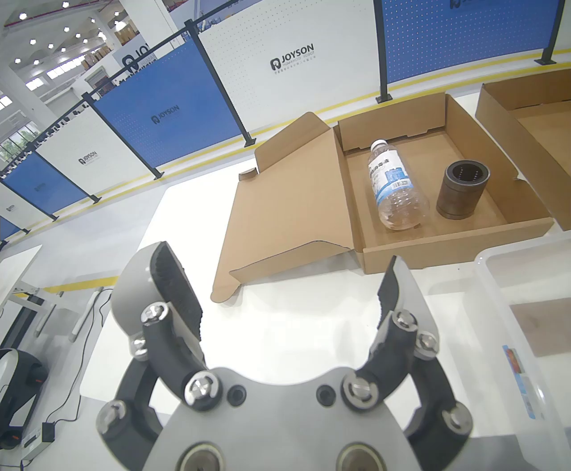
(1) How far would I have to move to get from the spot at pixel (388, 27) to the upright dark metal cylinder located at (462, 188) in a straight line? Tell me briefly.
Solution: It's about 225.1 centimeters.
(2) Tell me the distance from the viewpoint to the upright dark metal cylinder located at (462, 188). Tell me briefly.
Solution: 26.3 centimeters.
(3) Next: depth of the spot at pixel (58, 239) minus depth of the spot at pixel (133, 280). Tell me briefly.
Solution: 318.9 centimeters more distance.
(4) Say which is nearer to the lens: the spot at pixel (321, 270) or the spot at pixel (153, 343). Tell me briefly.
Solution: It's the spot at pixel (153, 343).
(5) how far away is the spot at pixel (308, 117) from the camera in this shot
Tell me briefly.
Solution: Approximately 44.1 centimeters.
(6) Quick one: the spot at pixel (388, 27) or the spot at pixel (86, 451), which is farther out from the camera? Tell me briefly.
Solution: The spot at pixel (388, 27) is more distant.
